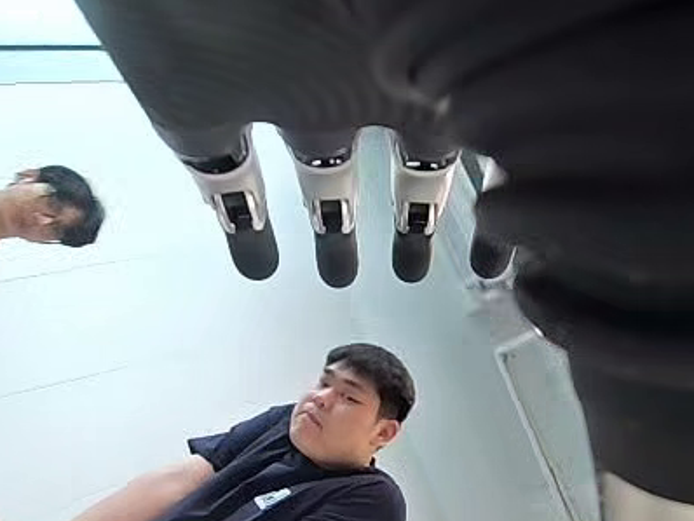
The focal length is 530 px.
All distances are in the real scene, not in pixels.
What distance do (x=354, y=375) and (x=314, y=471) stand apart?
18.7 cm

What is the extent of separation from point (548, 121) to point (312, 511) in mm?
909

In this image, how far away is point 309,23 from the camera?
7.7 centimetres

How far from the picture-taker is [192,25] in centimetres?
8.0

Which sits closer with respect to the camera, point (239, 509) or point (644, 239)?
point (644, 239)

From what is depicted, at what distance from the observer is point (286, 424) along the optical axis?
1.011 m

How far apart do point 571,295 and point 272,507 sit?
90.3 cm

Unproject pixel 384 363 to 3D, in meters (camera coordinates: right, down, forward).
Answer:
(0.071, 0.193, 0.973)

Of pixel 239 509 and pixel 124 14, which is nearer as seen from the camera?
pixel 124 14

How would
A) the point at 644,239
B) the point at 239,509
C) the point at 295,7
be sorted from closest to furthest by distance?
the point at 644,239 < the point at 295,7 < the point at 239,509

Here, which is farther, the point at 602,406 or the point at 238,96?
the point at 238,96

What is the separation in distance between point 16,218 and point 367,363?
0.832m

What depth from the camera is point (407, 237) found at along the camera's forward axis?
0.679 feet

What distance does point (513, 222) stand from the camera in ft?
0.222

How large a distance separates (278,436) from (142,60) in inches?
38.33

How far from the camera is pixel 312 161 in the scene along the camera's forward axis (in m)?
0.134

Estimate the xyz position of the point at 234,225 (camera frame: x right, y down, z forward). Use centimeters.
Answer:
(-3.1, -0.9, 15.7)

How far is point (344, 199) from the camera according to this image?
16.2cm

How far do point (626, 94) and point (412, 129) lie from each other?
5.3 centimetres

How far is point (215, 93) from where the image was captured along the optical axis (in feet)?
0.301

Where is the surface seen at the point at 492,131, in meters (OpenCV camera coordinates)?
(0.019, -0.016, 0.068)

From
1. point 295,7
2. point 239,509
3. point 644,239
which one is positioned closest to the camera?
point 644,239

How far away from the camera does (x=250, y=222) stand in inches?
6.04
